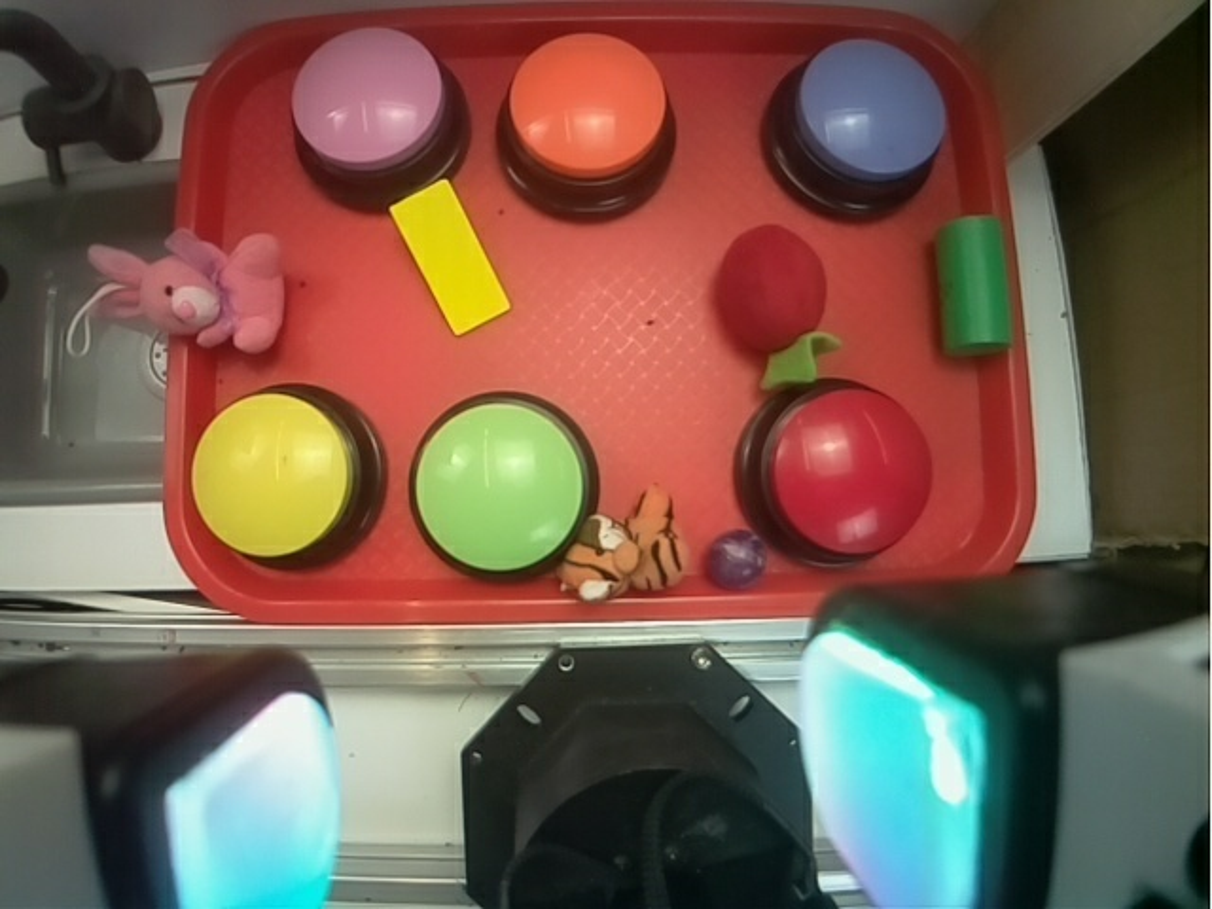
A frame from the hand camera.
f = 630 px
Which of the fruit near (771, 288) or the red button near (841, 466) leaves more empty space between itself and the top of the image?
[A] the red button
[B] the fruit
A
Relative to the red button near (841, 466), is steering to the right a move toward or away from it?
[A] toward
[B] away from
A
